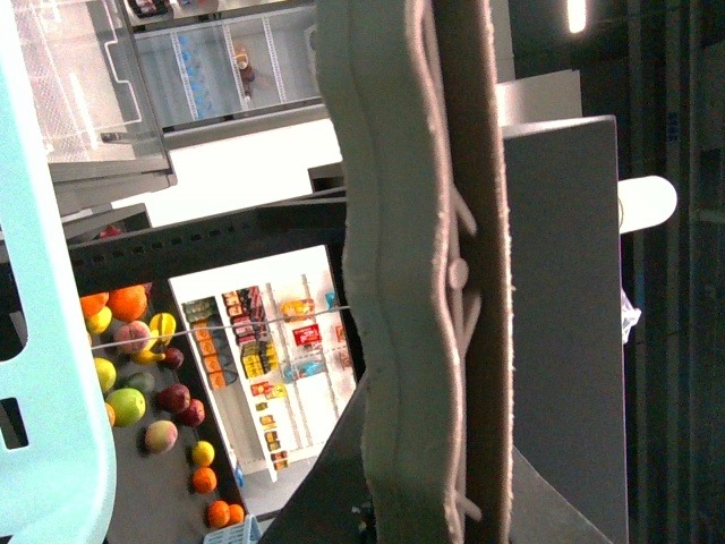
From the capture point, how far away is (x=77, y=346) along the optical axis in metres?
0.20

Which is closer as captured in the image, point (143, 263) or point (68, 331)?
point (68, 331)

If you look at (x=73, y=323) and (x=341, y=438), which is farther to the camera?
(x=73, y=323)

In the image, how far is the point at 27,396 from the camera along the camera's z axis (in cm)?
19.8

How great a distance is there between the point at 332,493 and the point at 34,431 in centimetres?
19.8

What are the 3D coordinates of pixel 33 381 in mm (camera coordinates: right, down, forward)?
(-146, 47, 199)

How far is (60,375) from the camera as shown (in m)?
0.20

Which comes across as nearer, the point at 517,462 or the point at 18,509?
the point at 517,462

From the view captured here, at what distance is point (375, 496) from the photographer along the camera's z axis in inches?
2.41

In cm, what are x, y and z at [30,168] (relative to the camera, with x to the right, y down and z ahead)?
(-13.9, -4.5, 18.8)

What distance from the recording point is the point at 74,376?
201 millimetres

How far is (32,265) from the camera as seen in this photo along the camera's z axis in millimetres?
187

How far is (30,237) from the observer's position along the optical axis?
0.612ft

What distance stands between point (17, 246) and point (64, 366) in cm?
5.5

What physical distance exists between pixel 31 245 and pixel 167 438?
1134mm

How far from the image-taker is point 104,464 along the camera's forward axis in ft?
0.67
